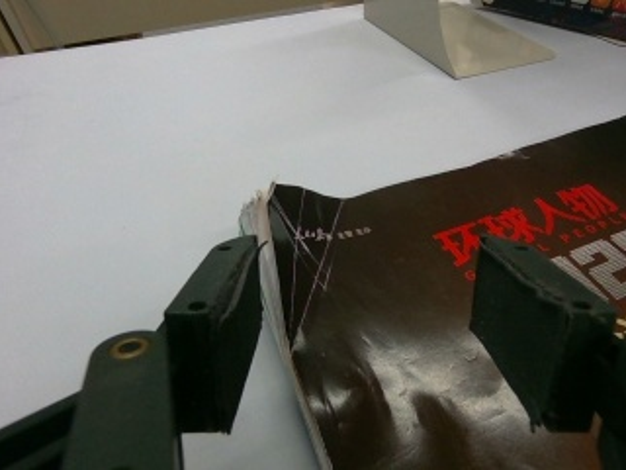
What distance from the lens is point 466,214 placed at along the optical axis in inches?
6.59

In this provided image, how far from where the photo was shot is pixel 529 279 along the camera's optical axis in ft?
0.249

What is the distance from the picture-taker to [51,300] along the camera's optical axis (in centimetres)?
15.7

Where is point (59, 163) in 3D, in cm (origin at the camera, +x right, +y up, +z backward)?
(-12.9, 3.7, -22.3)

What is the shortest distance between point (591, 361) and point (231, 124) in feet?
0.698

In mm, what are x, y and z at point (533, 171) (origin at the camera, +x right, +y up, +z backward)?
(99, 28, -184)

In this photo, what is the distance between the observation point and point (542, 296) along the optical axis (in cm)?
7.0

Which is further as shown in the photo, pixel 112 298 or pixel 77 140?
pixel 77 140

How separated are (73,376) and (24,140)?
168 mm

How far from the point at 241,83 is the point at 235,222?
0.134 m

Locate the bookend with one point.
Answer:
(452, 34)

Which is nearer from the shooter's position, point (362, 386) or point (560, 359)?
point (560, 359)

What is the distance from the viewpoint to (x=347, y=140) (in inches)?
8.66

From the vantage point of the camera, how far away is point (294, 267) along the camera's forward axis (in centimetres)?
13.6

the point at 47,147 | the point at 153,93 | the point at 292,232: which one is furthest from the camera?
the point at 153,93

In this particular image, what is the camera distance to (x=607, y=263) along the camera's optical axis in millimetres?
145

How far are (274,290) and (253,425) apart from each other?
3.8cm

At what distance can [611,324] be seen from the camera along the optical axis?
6.3 centimetres

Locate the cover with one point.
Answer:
(466,294)
